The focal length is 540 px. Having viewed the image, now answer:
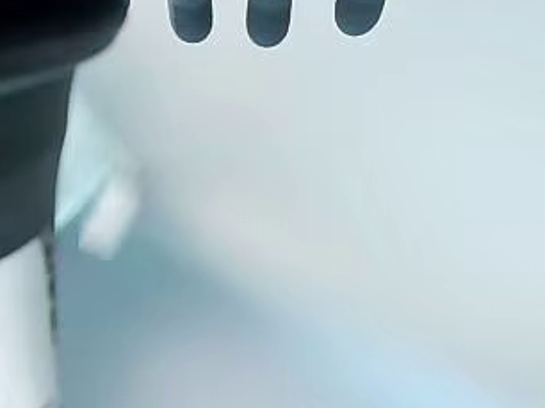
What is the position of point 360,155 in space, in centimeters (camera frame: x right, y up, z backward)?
(12.1, 6.9, -76.1)

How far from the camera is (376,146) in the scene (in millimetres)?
744

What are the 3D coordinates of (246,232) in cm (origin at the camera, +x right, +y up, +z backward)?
(-4.5, -4.6, -91.3)

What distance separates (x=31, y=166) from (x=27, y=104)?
28 millimetres

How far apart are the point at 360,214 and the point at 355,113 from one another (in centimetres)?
16.0

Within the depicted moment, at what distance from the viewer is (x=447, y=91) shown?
0.664 metres

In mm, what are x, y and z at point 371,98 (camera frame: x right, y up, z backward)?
(129, 139, -710)

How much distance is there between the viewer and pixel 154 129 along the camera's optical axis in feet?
2.896

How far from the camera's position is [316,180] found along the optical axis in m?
0.809

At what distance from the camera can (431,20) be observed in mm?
622

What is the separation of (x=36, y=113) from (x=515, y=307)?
816mm

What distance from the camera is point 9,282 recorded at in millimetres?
115

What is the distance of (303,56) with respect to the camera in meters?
0.716

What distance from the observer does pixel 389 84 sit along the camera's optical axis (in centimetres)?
68.8

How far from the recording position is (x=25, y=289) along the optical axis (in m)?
0.120
